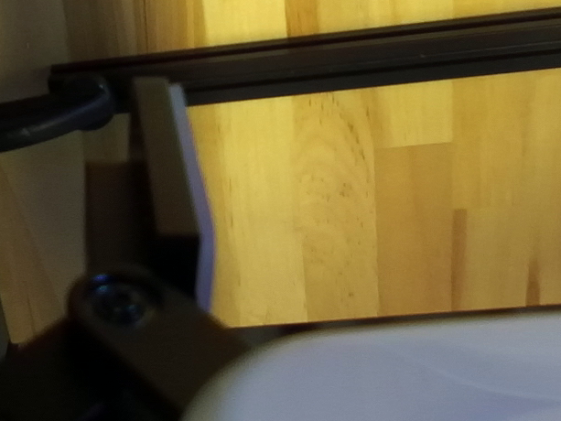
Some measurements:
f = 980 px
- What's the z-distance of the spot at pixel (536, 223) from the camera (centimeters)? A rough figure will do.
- 49 cm
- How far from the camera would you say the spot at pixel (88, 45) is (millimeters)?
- 421 mm
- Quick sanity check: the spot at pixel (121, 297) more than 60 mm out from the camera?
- Yes
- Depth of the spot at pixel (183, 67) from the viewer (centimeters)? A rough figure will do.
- 43 cm
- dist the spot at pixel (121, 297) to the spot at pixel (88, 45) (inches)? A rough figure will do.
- 13 in
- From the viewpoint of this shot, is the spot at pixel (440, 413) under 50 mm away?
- No
